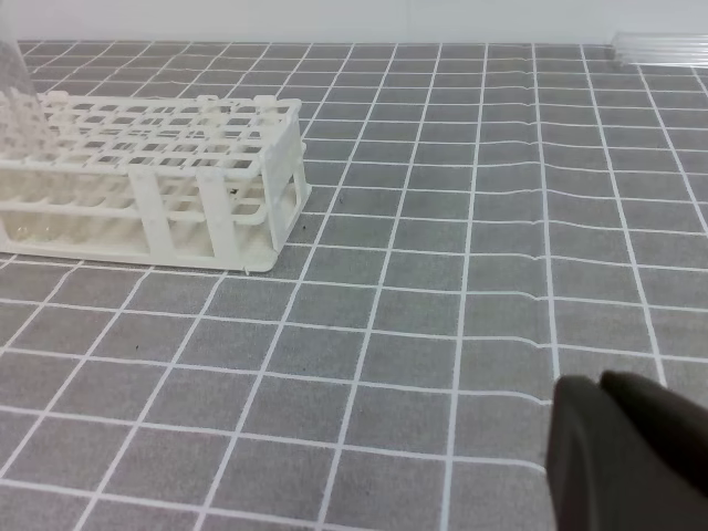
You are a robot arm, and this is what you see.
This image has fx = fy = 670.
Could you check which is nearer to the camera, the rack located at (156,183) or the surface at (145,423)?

The surface at (145,423).

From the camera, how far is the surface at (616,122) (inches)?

~20.4 in.

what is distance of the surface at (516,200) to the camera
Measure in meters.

~0.434 m.

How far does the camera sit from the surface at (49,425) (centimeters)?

~30.5 cm.

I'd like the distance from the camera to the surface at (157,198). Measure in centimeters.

~36.9 cm.

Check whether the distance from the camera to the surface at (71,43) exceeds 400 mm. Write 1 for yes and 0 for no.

1

